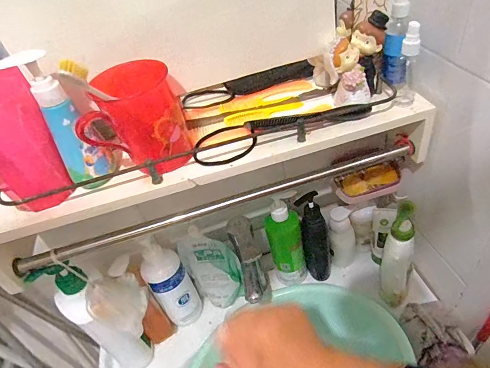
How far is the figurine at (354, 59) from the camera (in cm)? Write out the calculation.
Edges: (349, 9), (338, 106)
Physical size ≈ 13.4 cm
Size in the image = √((349 - 338)² + (106 - 9)²) = 98 px
Focal length ≈ 350 px
Depth = focal length · physical size / size in the image = 350 · 13.4 / 98 = 47.9 cm
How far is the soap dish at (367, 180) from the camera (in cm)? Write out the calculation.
Edges: (335, 194), (400, 173)
Physical size ≈ 12.2 cm
Size in the image = √((400 - 335)² + (194 - 173)²) = 68 px
Depth = focal length · physical size / size in the image = 350 · 12.2 / 68 = 62.8 cm
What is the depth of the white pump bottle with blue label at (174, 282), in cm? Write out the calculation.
Edges: (144, 239), (192, 322)
Physical size ≈ 16.9 cm
Size in the image = √((192 - 144)² + (322 - 239)²) = 96 px
Depth = focal length · physical size / size in the image = 350 · 16.9 / 96 = 61.6 cm
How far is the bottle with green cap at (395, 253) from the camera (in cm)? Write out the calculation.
Edges: (406, 200), (389, 305)
Physical size ≈ 18.2 cm
Size in the image = √((406 - 389)² + (305 - 200)²) = 106 px
Depth = focal length · physical size / size in the image = 350 · 18.2 / 106 = 60.1 cm
